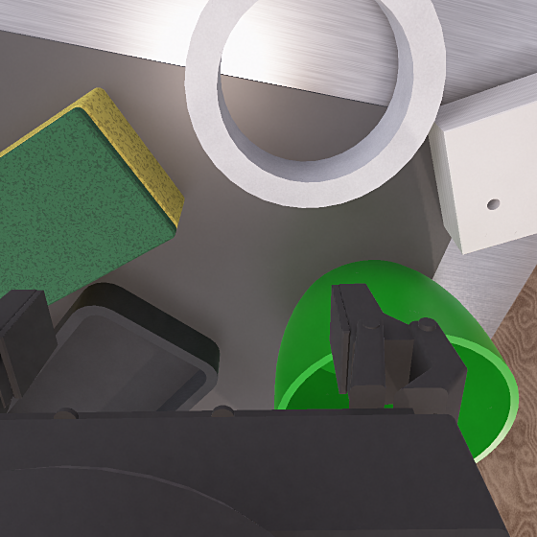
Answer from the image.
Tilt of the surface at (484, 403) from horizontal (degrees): 87 deg
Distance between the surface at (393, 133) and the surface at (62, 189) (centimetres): 13.7 cm
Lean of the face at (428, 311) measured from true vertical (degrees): 2 deg
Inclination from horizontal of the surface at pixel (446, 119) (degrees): 90 deg
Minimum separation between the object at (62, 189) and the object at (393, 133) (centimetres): 2.8 cm
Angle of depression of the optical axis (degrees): 56 deg
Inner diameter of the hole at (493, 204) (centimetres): 0.6 cm
